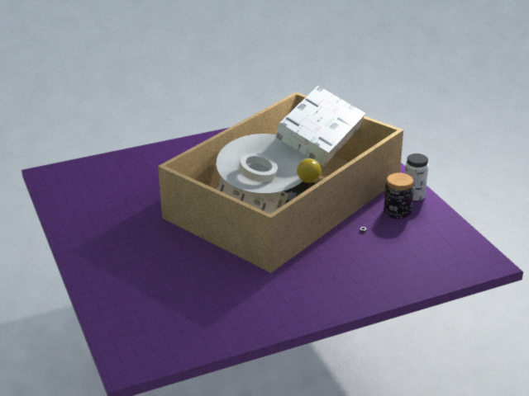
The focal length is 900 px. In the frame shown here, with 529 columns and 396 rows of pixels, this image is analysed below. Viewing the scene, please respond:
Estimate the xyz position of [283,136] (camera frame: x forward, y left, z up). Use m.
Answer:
(2.555, -0.053, 0.175)

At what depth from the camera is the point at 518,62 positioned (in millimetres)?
5133

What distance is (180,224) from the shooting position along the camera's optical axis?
97.86 inches

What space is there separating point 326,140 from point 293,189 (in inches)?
7.09

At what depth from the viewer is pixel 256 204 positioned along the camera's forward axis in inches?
97.86

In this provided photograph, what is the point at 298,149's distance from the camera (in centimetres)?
255.1

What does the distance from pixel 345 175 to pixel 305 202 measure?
0.18 meters

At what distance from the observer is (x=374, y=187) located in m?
2.59

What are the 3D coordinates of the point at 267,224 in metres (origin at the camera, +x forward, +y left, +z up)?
(2.239, -0.007, -0.067)

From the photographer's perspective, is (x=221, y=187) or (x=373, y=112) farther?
(x=373, y=112)

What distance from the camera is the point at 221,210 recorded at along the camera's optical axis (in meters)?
2.34

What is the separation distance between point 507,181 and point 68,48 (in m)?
2.75

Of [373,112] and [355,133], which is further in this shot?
[373,112]

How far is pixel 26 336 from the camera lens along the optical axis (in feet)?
10.40

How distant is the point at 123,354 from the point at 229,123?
258.4 centimetres

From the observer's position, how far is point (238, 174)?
8.223 feet
